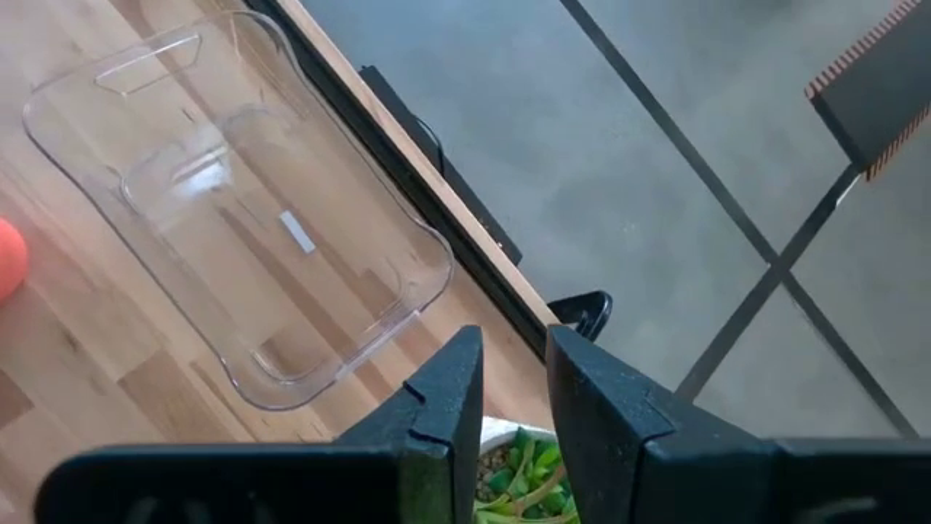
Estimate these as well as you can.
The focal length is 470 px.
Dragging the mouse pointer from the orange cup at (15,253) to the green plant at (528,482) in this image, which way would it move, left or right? Right
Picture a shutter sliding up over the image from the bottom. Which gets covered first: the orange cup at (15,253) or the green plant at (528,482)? The green plant
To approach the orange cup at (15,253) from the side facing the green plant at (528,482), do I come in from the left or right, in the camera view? Right
